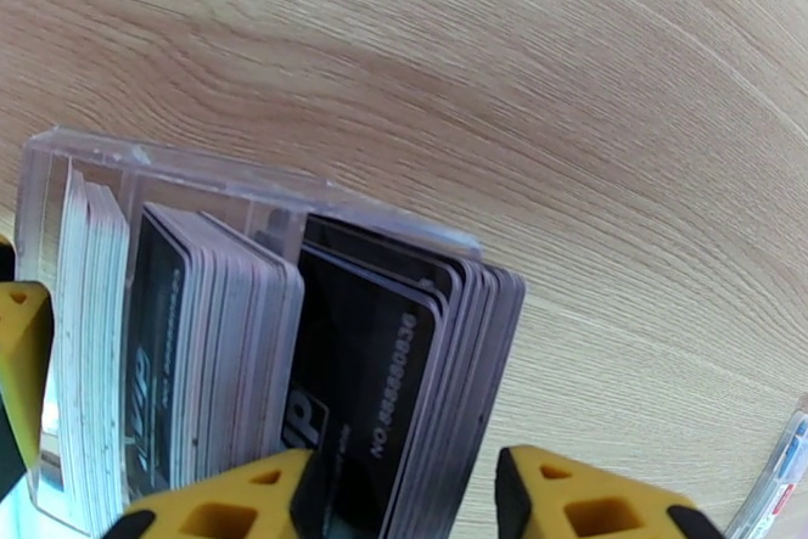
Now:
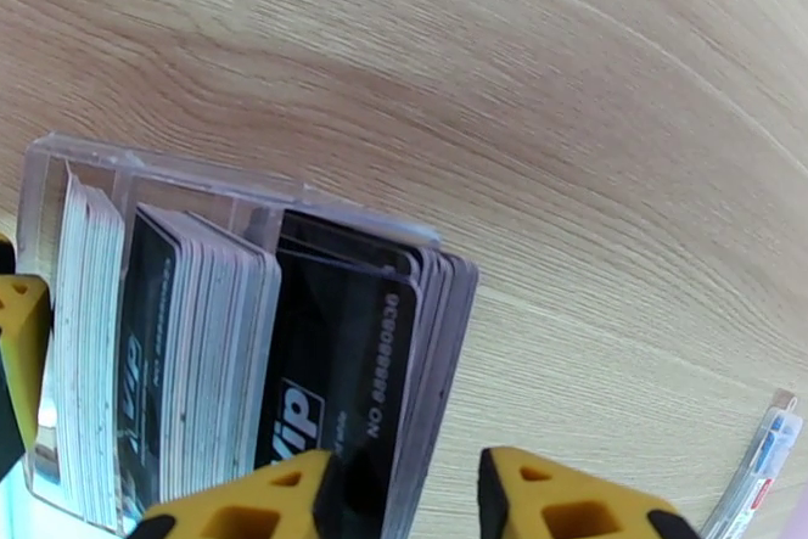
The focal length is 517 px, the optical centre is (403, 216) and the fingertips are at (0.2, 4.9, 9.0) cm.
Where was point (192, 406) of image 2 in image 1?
[205, 430]
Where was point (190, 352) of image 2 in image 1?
[202, 372]
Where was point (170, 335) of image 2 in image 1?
[180, 353]
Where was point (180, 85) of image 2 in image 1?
[193, 75]
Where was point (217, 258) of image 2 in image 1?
[231, 269]
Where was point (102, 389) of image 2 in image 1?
[108, 407]
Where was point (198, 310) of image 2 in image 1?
[211, 327]
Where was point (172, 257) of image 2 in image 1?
[181, 267]
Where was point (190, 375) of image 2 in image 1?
[202, 397]
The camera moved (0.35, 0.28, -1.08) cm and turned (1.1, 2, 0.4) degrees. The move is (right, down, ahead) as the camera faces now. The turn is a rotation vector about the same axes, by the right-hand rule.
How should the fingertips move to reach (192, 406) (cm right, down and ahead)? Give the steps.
Match in image 1: (205, 430)
Lens distortion: small
With the camera's turn undone = (205, 430) rotated by (-1.1, -2, -0.4) degrees = (184, 446)
Shift in y = 446 - 406 = 40 px
Pixels from centre = 446 - 216 = 230 px
Depth = (focal length × move down - pixels from centre × move ahead) / shift = (517 × 0.28 - 230 × (-1.08)) / 40 = (144.76 - (-248.4)) / 40 = 393.16 / 40 = 9.8 cm
Right of the camera ≈ -4.5 cm
Down from the camera ≈ 4.1 cm
From the fingertips = (right, down, depth) - fingertips = (-4.5, 4.1, 9.8) - (0.2, 4.9, 9.0) = (-4.7, -0.8, 0.8) cm
Between the fingers? maybe
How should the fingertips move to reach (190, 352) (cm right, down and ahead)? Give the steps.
Match in image 1: (202, 372)
Lens distortion: small
With the camera's turn undone = (202, 372) rotated by (-1.1, -2, -0.4) degrees = (181, 387)
Shift in y = 387 - 352 = 35 px
Pixels from centre = 387 - 216 = 171 px
Depth = (focal length × move down - pixels from centre × move ahead) / shift = (517 × 0.28 - 171 × (-1.08)) / 35 = (144.76 - (-184.68)) / 35 = 329.44 / 35 = 9.4 cm
Right of the camera ≈ -4.3 cm
Down from the camera ≈ 2.7 cm
From the fingertips = (right, down, depth) - fingertips = (-4.3, 2.7, 9.4) - (0.2, 4.9, 9.0) = (-4.5, -2.2, 0.4) cm
Between the fingers? maybe
